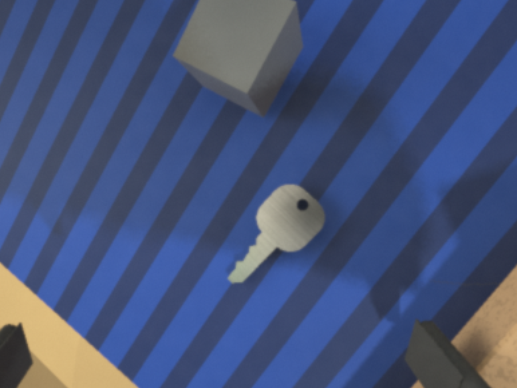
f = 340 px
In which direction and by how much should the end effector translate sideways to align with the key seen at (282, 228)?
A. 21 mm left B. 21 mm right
B
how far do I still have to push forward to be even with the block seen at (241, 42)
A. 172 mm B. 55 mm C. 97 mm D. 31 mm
D
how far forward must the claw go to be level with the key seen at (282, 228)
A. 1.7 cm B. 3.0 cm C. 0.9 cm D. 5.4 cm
B
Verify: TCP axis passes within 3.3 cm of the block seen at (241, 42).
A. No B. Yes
A
